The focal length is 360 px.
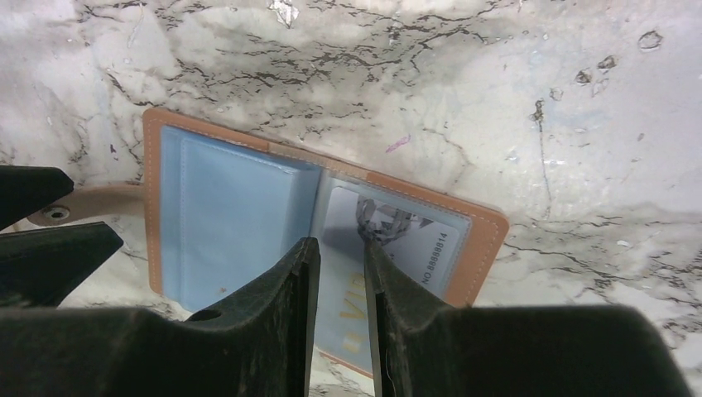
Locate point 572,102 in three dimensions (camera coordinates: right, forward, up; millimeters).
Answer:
(73, 119, 33)

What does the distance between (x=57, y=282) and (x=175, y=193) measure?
0.055 metres

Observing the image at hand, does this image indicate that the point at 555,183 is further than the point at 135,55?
No

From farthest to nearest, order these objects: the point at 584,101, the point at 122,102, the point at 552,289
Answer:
the point at 122,102, the point at 552,289, the point at 584,101

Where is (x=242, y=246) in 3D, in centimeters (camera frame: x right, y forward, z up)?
(-5.0, 16.2, -2.1)

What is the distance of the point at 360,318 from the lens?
6.82 inches

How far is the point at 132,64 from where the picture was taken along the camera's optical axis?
0.520ft

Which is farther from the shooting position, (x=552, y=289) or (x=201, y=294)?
(x=201, y=294)

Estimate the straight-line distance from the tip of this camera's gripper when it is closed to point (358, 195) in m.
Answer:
0.022

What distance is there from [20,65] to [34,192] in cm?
7.0

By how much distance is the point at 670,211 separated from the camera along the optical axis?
0.122 meters

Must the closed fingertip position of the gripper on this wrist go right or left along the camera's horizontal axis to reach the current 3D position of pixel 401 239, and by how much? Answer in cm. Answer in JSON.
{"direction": "right", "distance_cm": 2.6}

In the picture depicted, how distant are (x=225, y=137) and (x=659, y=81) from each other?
159mm

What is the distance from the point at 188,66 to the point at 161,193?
0.060m

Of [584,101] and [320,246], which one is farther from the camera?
[320,246]

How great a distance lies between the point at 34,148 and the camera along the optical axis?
0.193m

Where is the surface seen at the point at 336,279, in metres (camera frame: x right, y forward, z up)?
(-0.008, 0.169, -0.037)

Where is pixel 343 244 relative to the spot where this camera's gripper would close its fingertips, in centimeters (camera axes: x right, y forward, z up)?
(0.1, 1.3, -0.1)

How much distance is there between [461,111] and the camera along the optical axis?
5.08 inches

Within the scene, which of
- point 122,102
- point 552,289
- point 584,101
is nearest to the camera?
point 584,101

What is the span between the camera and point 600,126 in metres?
0.119

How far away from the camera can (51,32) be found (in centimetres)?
16.3

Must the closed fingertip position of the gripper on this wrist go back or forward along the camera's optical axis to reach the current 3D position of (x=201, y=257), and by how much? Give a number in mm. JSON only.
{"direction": "forward", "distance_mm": 23}

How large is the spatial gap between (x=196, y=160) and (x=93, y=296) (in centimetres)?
14.5

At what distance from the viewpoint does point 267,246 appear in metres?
0.158

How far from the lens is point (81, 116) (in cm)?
17.7

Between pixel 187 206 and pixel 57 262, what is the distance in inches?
2.02
